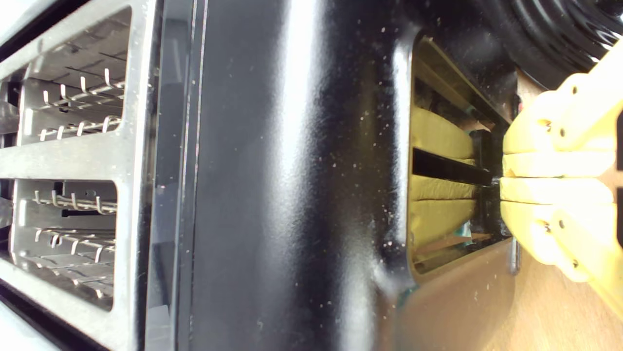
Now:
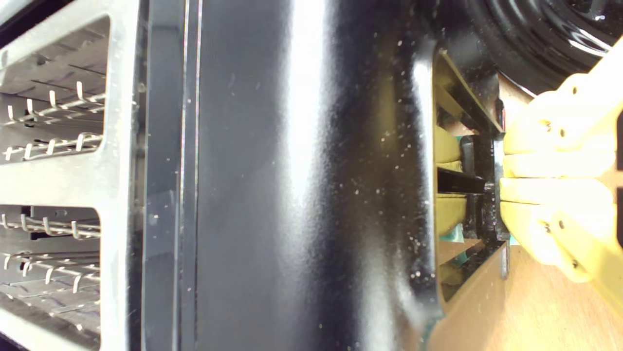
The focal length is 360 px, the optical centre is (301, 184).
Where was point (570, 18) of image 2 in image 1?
[594, 15]
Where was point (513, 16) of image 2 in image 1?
[535, 11]
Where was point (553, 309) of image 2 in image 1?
[564, 310]
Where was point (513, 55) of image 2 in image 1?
[533, 51]
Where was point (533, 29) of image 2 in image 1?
[555, 25]
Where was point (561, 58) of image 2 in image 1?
[582, 55]
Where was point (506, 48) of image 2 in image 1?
[527, 44]
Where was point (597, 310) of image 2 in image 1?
[610, 313]
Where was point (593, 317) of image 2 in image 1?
[605, 319]
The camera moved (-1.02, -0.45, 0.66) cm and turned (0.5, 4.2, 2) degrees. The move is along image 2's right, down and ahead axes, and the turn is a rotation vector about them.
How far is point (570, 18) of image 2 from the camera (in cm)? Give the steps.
In image 1: (594, 15)
Lens distortion: too large to triangulate
Depth ≈ 23.1 cm
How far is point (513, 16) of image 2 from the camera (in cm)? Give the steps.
In image 1: (535, 11)
Lens distortion: small
Without the rotation = (535, 11) rotated by (-0.5, -4.2, -2) degrees = (493, 15)
Disparity in x = 493 - 513 = -20 px
Pixels from centre = 493 - 301 = 192 px
Depth = (focal length · move right - pixels from centre · move ahead) / disparity = (360 · (-1.02) - 192 · 0.66) / (-20) = (-367.2 - 126.72) / (-20) = -493.92 / (-20) = 24.7 cm
